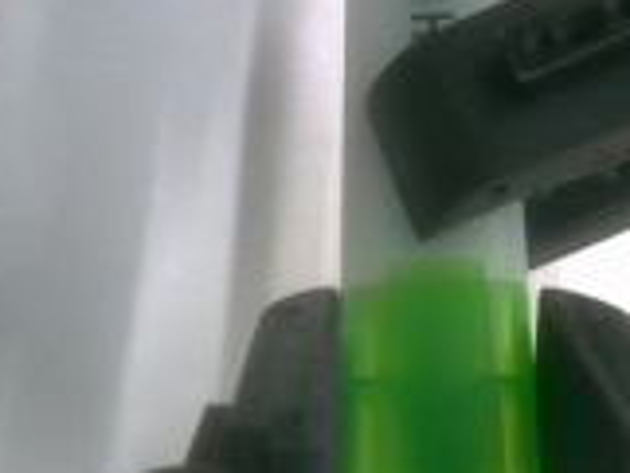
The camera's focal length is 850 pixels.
**Question:** Out of point column 123, row 52 and point column 588, row 170, which is closer in?
**Answer:** point column 588, row 170

**Question:** i need the depth for the green cap at pixel column 436, row 435
Give it in mm. Leave out the unit.
**Answer:** 80

**Question:** Taking depth into account, what's the distance between the green cap at pixel column 436, row 435 and point column 275, row 166? Give it in mm. Leave out the unit.
**Answer:** 102

**Question:** If I'm looking through this camera, how far away is point column 76, row 205? Give it in mm. Leave out the unit.
**Answer:** 132

**Question:** Order point column 275, row 166 and point column 526, row 216 by distance to the camera: which is closest?
**Answer:** point column 526, row 216

**Question:** What's the distance to point column 408, row 13 from the camera position? Give it in mm. Leave out the unit.
**Answer:** 114

**Question:** what is distance of point column 416, row 420 to the camera
Give it in mm. Leave out the unit.
**Answer:** 81

